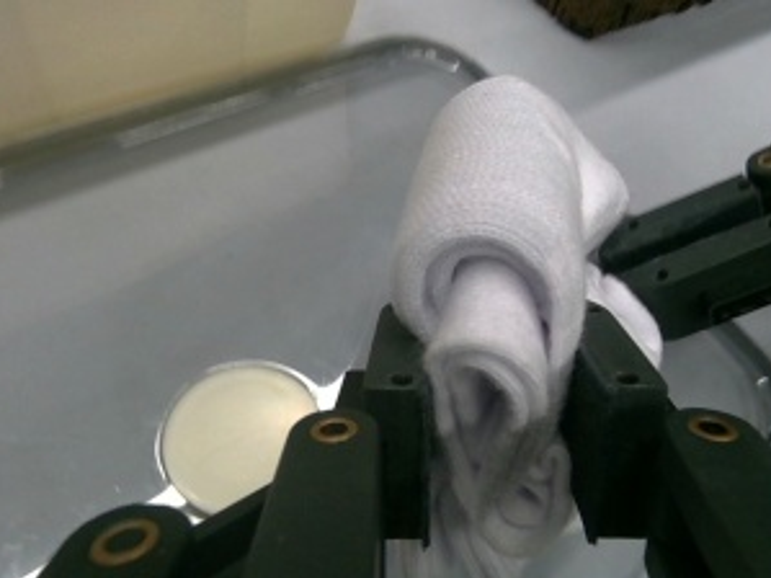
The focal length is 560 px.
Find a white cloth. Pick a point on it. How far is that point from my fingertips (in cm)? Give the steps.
Where the fingertips would meet: pixel (481, 347), depth ≈ 11.4 cm
White cloth: pixel (519, 192), depth ≈ 8.4 cm
Ahead = object depth - fingertip depth = 8.4 - 11.4 = -3.0 cm
Right of the fingertips ≈ 0.3 cm
Down from the fingertips ≈ -2.5 cm
Total distance = √(ahead² + right² + down²) = √((-3.0)² + 0.3² + (-2.5)²) = 3.9 cm
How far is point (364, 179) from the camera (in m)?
0.181
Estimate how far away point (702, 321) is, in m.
0.138
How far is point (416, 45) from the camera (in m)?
0.218
